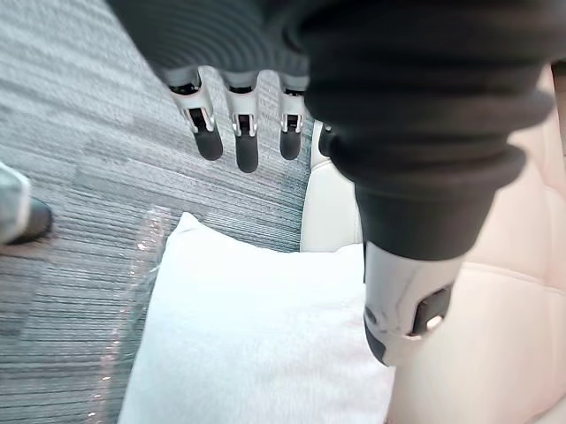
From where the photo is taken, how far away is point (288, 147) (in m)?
0.188

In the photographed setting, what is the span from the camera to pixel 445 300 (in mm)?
73

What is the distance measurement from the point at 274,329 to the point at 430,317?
19.4 centimetres

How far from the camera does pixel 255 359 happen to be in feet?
0.766

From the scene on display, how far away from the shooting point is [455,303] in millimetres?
297

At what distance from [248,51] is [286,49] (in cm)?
1.0

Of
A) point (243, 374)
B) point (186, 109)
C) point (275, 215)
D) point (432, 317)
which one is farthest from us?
point (275, 215)

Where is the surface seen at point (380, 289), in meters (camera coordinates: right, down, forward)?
(0.025, 0.019, 0.074)

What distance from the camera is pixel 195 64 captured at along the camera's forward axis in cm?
7.7

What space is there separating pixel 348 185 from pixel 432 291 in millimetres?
393

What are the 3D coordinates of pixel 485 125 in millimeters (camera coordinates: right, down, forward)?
(34, -16, 46)

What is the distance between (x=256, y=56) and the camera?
67 millimetres

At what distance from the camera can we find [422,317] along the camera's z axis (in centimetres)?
7.4

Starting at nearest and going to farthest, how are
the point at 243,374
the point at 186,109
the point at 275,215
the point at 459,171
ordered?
the point at 459,171 < the point at 186,109 < the point at 243,374 < the point at 275,215

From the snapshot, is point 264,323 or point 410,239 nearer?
point 410,239

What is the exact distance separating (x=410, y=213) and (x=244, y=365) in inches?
8.98

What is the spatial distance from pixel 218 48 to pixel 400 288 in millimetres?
77

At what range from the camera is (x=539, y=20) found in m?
0.037

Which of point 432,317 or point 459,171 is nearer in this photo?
point 459,171

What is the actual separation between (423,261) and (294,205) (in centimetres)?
56.7

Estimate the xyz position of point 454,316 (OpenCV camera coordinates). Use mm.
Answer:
(179, 107, 292)

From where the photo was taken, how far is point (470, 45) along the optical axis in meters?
0.041
